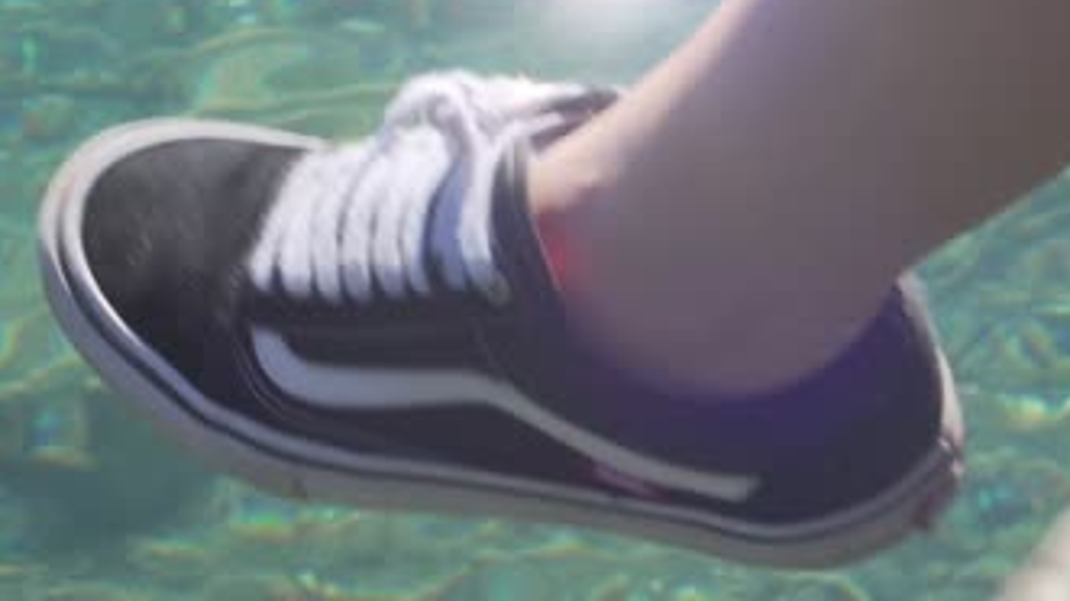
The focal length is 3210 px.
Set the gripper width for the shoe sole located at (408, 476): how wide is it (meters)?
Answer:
about 0.108 m
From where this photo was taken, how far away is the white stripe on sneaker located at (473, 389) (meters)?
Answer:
about 0.914 m
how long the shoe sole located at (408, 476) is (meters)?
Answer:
about 0.265 m
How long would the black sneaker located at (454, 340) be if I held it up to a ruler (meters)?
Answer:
about 0.272 m
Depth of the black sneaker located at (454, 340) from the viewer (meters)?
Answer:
about 0.907 m
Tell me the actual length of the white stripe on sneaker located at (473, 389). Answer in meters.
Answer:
about 0.149 m
